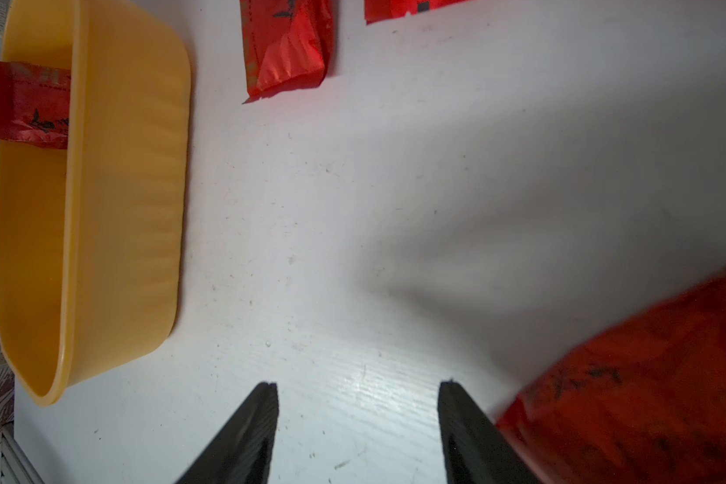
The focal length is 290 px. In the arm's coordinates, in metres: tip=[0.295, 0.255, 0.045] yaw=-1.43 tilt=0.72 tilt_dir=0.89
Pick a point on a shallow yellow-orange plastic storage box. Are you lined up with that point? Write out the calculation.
Shallow yellow-orange plastic storage box: at (89, 201)
Where the gripper would land if lowered vertically: (399, 359)
Error right in the image ≈ -0.141 m
Error up in the image ≈ 0.065 m
Image right, in the arm's axes = (cos(yaw), sin(yaw)) = (cos(-1.43), sin(-1.43)) = (0.140, -0.990)
Image up, in the arm's axes = (-sin(yaw), cos(yaw)) = (0.990, 0.140)
Move = error right × image right + error up × image up = -0.141 × (0.140, -0.990) + 0.065 × (0.990, 0.140) = (0.045, 0.149) m
Target = tip + move = (0.295, 0.255) + (0.045, 0.149) = (0.340, 0.404) m
Length of the move = √(0.045² + 0.149²) = 0.156 m
Lined up (within 0.02 m)? 0.156 ≥ 0.02, so no
